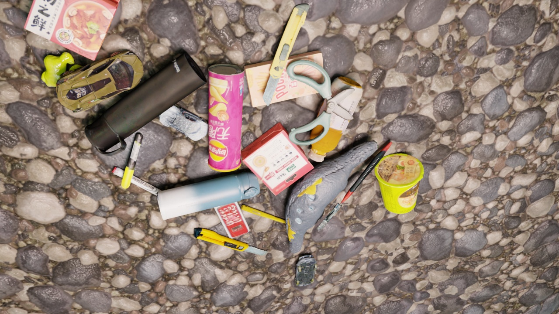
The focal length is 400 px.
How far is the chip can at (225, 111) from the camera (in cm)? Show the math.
Edges: (225, 63), (225, 172)
Physical size across the line of sight ≈ 22.0 cm
Apparent size = 172 - 63 = 109 px
Distance = focal length × physical size / apparent size = 400 × 22.0 / 109 = 80.7 cm
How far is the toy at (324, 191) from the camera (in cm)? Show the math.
Edges: (374, 140), (290, 251)
Physical size across the line of sight ≈ 32.8 cm
Apparent size = √((374 - 290)² + (251 - 140)²) = 139 px
Distance = focal length × physical size / apparent size = 400 × 32.8 / 139 = 94.4 cm
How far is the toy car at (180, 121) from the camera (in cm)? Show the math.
Edges: (163, 112), (207, 134)
Physical size across the line of sight ≈ 9.9 cm
Apparent size = √((207 - 163)² + (134 - 112)²) = 49 px
Distance = focal length × physical size / apparent size = 400 × 9.9 / 49 = 80.8 cm
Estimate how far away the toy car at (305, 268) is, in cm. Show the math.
Edges: (307, 254), (304, 286)
Physical size across the line of sight ≈ 8.9 cm
Apparent size = √((307 - 304)² + (286 - 254)²) = 32 px
Distance = focal length × physical size / apparent size = 400 × 8.9 / 32 = 111.2 cm
